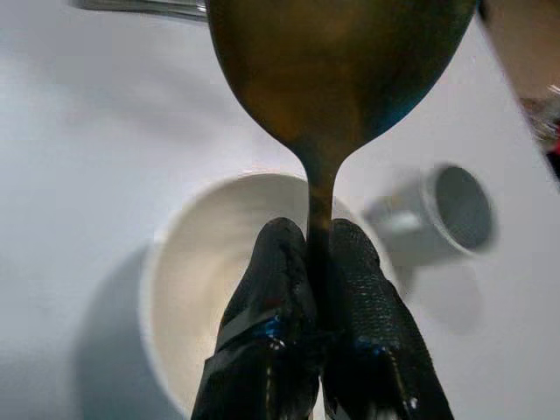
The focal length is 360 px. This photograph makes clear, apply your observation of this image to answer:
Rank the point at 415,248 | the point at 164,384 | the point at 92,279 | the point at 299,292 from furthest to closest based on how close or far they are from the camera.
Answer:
the point at 415,248
the point at 92,279
the point at 164,384
the point at 299,292

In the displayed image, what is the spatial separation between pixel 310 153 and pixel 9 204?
0.655 feet

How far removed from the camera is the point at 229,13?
8.5 cm

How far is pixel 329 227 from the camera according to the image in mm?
90

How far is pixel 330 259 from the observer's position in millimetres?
80

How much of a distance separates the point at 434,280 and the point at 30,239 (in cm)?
32.1

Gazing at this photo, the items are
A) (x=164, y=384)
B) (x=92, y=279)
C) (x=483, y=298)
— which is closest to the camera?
(x=164, y=384)

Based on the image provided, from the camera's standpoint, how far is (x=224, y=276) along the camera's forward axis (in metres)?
0.23

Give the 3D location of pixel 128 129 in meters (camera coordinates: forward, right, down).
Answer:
(0.252, -0.108, -0.056)

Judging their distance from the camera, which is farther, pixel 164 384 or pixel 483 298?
pixel 483 298

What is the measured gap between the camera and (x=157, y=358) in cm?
16.4

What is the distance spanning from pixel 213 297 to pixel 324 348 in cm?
16.9

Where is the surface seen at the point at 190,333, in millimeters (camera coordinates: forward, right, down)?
(197, -50, 72)

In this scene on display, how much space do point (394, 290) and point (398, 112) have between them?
5.0cm

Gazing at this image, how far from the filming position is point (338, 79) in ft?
0.30

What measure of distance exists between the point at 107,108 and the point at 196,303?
0.500 ft

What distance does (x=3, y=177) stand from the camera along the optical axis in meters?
0.21

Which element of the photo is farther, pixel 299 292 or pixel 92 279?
pixel 92 279

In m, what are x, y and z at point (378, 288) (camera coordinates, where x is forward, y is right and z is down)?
(0.067, 0.019, 0.016)

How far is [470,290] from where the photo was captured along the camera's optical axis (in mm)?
347

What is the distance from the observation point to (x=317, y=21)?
8.5 cm

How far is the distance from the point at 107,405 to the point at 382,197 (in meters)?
0.27

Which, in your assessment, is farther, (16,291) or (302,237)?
(16,291)
